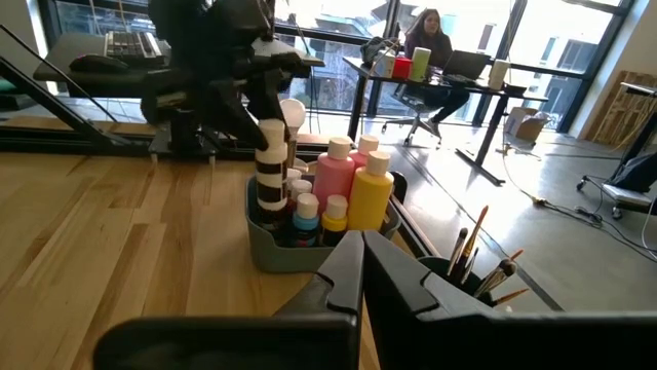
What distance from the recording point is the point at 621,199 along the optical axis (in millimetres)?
2776

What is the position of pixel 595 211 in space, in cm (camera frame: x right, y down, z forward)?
(223.3, 22.6, 282.8)

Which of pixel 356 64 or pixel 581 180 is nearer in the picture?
pixel 356 64

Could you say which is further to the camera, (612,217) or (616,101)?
(616,101)

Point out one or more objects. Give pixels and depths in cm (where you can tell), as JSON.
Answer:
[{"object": "person", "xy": [428, 43]}, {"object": "tall pink bottle", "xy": [336, 177], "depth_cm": 43.0}, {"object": "tall yellow bottle", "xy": [371, 190], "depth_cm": 40.9}]

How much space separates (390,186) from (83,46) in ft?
3.731

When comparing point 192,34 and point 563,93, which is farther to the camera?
point 563,93

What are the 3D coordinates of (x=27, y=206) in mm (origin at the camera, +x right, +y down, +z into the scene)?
(-439, 30, 469)

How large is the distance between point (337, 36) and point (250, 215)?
3.311m

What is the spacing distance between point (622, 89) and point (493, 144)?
2212mm

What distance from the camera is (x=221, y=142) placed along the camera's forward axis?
28.17 inches

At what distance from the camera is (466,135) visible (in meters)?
3.962

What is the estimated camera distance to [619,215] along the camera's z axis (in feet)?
9.219

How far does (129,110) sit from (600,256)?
2.748 metres

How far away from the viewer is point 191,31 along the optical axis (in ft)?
1.098

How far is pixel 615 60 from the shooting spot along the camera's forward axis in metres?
4.286

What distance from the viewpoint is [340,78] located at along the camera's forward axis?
3.562 m

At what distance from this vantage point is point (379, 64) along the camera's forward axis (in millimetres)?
2339
